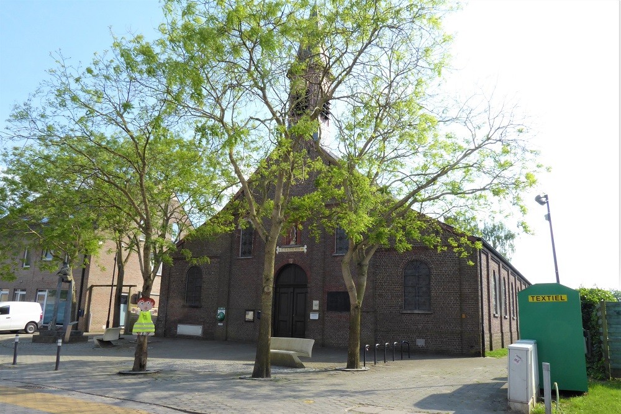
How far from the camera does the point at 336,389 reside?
1074cm

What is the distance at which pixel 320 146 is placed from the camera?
14188 millimetres

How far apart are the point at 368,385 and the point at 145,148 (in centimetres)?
818

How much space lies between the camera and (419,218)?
634 inches

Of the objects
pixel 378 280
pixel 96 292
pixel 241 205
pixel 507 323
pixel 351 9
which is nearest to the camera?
pixel 351 9

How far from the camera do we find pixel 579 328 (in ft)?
32.8

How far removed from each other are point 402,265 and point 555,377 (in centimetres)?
1132

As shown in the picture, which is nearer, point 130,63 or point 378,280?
point 130,63

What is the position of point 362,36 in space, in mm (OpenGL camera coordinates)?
(1330, 4314, -12430)

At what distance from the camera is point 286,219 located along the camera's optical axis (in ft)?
47.4

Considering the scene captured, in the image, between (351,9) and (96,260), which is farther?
(96,260)

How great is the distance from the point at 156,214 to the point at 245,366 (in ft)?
26.8

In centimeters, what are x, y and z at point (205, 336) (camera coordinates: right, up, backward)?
(-541, -671, -2533)

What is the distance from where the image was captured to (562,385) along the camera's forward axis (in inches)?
392

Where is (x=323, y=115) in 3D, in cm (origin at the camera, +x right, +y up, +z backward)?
(43, 294, -1580)

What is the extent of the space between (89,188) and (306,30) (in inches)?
374

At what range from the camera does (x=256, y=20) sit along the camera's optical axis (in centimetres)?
1134

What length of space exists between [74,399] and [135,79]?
7472mm

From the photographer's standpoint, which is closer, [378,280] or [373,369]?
[373,369]

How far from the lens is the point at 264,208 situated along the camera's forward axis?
590 inches

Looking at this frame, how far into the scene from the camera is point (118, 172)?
16078mm

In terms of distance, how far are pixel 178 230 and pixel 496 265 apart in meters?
15.3

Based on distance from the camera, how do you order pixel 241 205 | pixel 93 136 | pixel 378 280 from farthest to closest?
pixel 378 280 > pixel 241 205 > pixel 93 136
